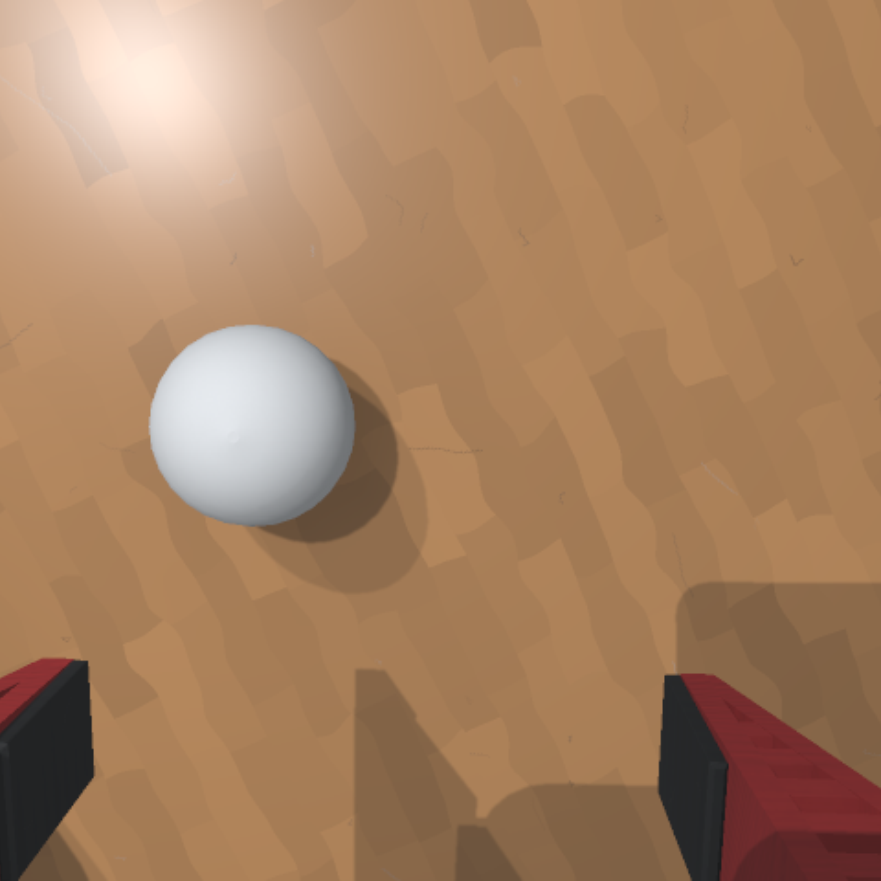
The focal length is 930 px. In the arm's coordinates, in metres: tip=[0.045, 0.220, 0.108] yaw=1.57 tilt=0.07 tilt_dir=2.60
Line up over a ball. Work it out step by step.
Ball: pixel (252, 424)
Spot straight below the gripper: (398, 547)
Error right in the picture ≈ -0.025 m
Error up in the picture ≈ 0.032 m
Picture right, in the arm's axes = (cos(yaw), sin(yaw)) = (cos(1.57), sin(1.57)) = (0.001, 1.000)
Picture up, in the arm's axes = (-sin(yaw), cos(yaw)) = (-1.000, 0.001)
Move = error right × picture right + error up × picture up = -0.025 × (0.001, 1.000) + 0.032 × (-1.000, 0.001) = (-0.032, -0.025) m
New position = tip + move = (0.045, 0.220) + (-0.032, -0.025) = (0.013, 0.195) m
Distance to move = √((-0.032)² + (-0.025)²) = 0.041 m
Lined up already (within 0.02 m)? 0.041 ≥ 0.02, so no
